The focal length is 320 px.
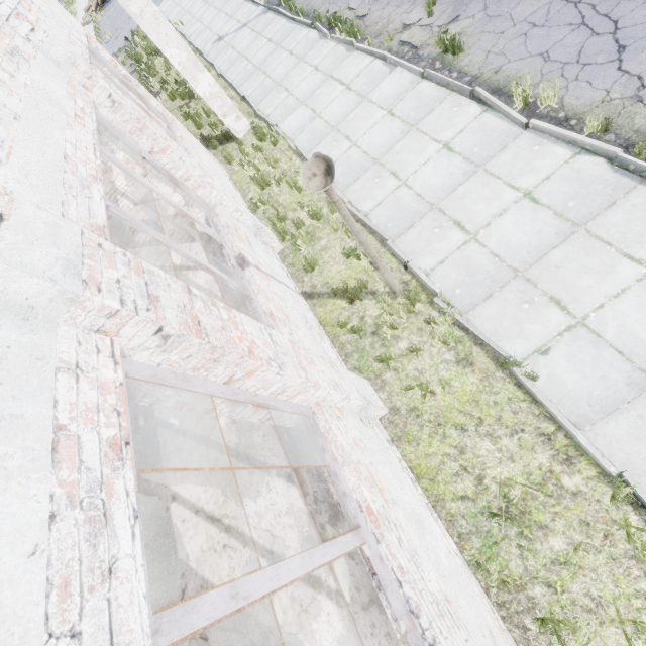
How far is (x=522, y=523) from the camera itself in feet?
12.5

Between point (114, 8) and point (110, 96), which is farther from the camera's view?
point (114, 8)

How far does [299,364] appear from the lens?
3240 millimetres

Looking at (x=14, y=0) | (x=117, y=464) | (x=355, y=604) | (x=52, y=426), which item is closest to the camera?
(x=52, y=426)

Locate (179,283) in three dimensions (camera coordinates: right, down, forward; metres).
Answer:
(-1.05, -0.29, 2.36)

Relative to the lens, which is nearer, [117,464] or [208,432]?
[117,464]

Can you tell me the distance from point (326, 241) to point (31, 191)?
17.6 feet

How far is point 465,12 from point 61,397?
10382mm

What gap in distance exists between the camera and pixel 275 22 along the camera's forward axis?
12234 mm

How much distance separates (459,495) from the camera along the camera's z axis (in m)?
4.21

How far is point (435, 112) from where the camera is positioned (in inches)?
264

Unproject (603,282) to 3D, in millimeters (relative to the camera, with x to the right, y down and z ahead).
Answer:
(3686, -538, 4250)

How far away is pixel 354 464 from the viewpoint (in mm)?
3225

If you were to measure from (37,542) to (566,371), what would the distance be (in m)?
5.02

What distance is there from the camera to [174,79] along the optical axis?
49.8 ft

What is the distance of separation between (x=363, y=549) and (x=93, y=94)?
6.30m

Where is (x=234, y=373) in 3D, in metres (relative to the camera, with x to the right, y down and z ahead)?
(-0.69, 0.40, 2.51)

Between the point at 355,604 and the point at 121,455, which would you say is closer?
the point at 121,455

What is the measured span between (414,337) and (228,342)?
3.62 metres

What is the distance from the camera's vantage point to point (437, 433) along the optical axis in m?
4.59

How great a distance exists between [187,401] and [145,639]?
1.59 m

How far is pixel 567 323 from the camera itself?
4.29 m

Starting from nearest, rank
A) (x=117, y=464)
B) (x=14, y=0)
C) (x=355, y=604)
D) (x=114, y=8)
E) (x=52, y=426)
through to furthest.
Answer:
(x=52, y=426)
(x=117, y=464)
(x=355, y=604)
(x=14, y=0)
(x=114, y=8)
